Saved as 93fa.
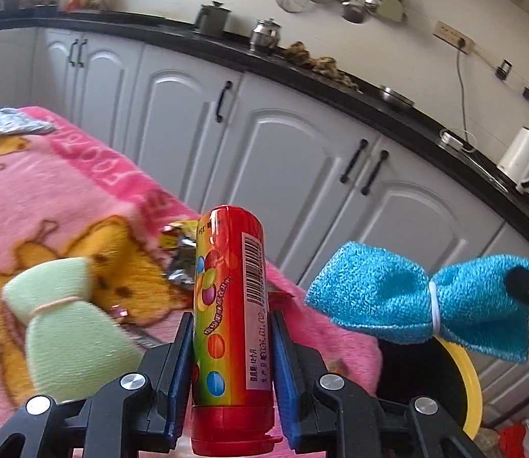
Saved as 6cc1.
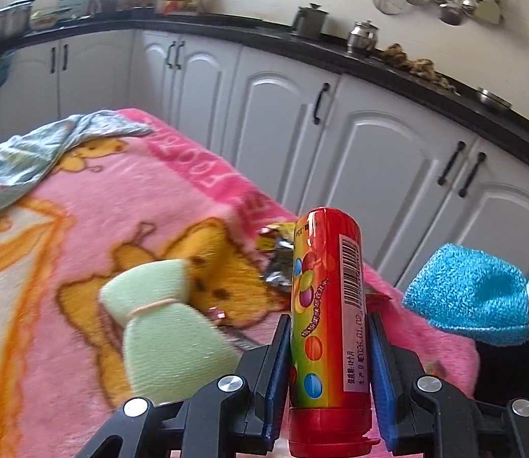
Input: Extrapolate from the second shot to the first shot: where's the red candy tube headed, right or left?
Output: Left
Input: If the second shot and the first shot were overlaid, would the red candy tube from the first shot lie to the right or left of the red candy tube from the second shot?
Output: Left
